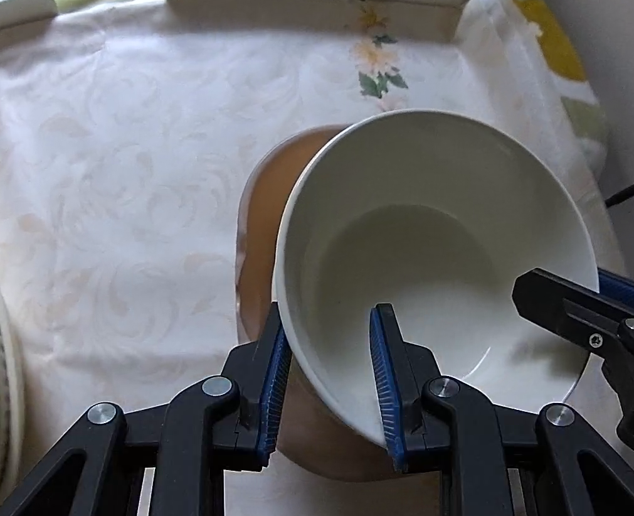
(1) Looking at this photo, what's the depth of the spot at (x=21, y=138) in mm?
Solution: 199 millimeters
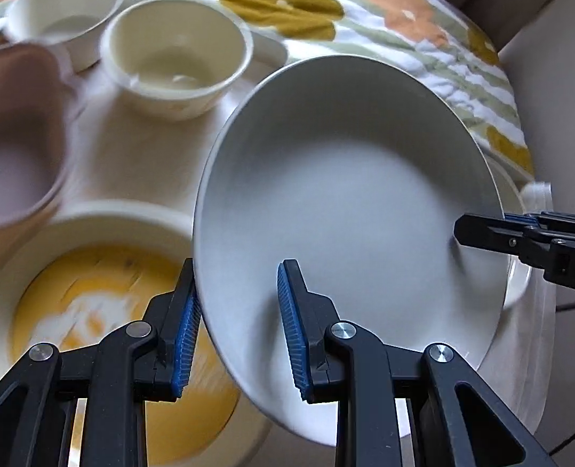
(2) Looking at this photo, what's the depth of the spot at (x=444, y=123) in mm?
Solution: 167 millimeters
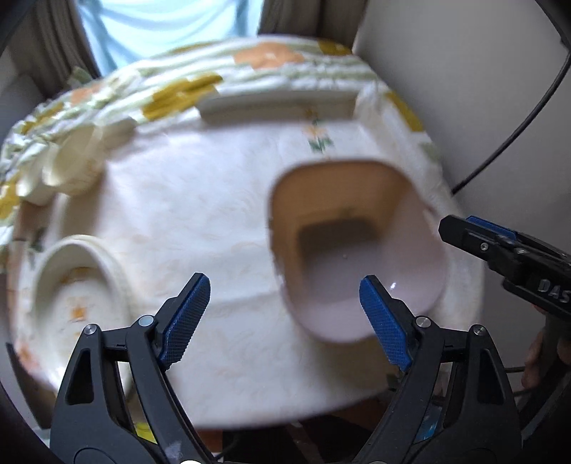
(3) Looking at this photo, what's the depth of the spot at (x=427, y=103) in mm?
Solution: 637 millimeters
